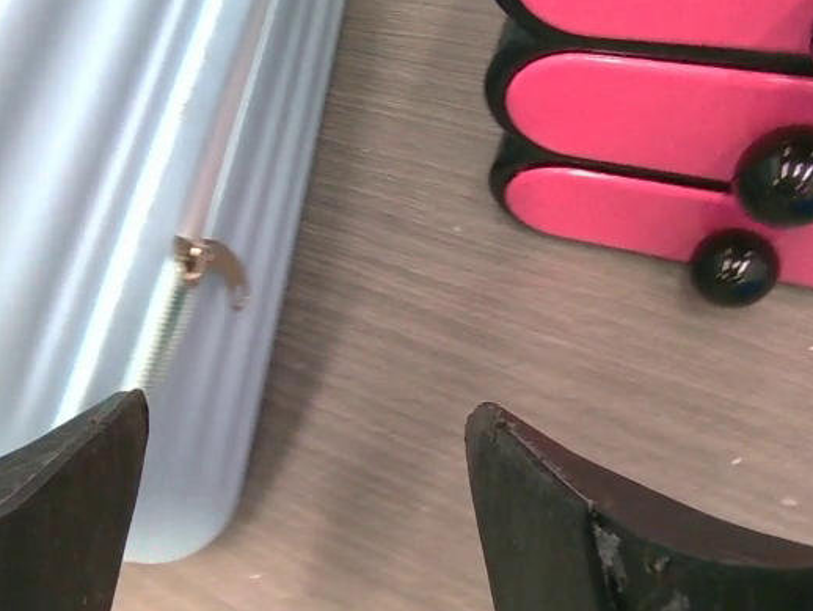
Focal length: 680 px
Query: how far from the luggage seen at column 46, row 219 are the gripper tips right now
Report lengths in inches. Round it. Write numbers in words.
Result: Three inches
